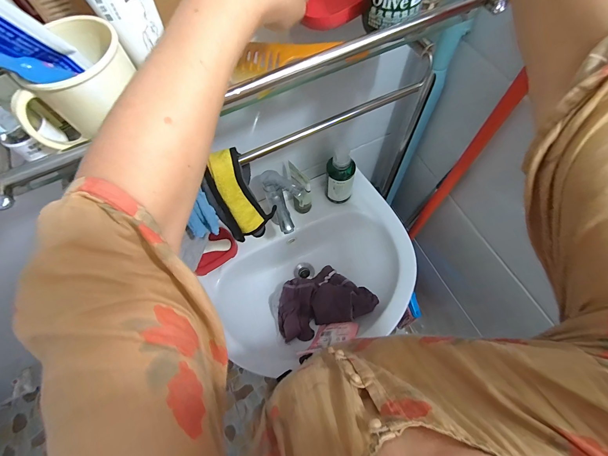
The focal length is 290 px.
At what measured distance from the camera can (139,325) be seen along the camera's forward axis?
16.4cm

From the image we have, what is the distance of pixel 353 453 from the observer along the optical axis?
0.645ft

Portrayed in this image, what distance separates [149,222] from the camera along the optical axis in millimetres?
190

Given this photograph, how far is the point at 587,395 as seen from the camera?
15.7cm

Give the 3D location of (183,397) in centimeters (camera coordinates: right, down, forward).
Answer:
(-6.8, 9.5, 16.2)

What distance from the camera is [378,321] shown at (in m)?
0.672

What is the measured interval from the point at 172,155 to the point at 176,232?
2.37 inches

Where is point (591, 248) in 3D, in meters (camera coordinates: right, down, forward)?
(0.186, 0.013, 0.186)

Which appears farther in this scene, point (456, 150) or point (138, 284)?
point (456, 150)

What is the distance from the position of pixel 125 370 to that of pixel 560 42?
35.9cm

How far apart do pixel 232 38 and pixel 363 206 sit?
64.9 cm

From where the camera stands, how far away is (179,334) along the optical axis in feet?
0.581

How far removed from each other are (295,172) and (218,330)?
51.7 centimetres

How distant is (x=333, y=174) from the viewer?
723mm

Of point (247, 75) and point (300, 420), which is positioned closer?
point (300, 420)

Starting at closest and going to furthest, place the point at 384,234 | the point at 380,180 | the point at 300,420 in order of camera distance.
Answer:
the point at 300,420
the point at 384,234
the point at 380,180

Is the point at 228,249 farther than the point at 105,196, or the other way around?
the point at 228,249

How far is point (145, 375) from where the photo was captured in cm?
15.4

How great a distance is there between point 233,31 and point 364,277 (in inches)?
28.81

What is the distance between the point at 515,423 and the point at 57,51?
41.7cm

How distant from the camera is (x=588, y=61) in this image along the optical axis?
19.3cm

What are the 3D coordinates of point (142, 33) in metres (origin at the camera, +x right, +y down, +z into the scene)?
(-0.149, -0.180, 0.266)

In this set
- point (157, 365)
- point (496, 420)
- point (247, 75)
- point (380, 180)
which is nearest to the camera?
point (157, 365)
